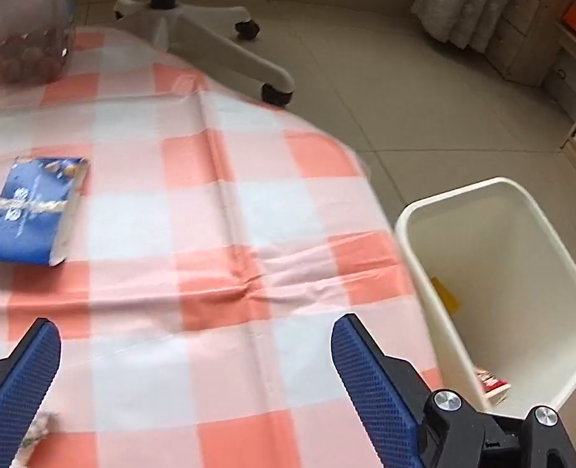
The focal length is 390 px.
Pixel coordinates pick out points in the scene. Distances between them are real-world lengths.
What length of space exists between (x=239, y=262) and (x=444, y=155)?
0.75 m

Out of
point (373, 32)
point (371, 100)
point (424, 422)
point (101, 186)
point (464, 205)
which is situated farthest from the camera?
point (373, 32)

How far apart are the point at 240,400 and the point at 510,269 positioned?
14.73 inches

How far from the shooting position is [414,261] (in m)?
0.29

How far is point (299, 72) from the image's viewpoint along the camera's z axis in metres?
0.90

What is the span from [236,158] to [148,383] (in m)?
0.18

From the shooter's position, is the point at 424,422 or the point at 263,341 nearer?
the point at 424,422

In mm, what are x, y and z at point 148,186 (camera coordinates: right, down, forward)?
(-103, -35, 274)

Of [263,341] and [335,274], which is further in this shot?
[335,274]

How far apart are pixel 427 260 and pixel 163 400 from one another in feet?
1.11

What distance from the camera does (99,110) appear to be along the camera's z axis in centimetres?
30.6

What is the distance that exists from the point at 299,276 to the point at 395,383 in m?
0.18

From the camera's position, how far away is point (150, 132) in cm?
30.4

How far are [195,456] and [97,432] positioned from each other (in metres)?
0.06

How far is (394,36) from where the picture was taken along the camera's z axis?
1.20m

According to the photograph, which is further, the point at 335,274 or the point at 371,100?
the point at 371,100

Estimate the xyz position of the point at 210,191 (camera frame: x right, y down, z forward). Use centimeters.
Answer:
(-5.7, -3.1, 28.3)

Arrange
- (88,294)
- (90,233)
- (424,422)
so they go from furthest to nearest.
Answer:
(90,233) → (88,294) → (424,422)

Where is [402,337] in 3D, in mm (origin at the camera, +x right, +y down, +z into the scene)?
(81, 70, 255)

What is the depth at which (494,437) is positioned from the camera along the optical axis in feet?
0.23

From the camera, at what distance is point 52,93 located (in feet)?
1.01

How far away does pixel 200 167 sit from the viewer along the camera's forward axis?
293 mm

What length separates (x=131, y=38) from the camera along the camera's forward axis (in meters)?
0.40
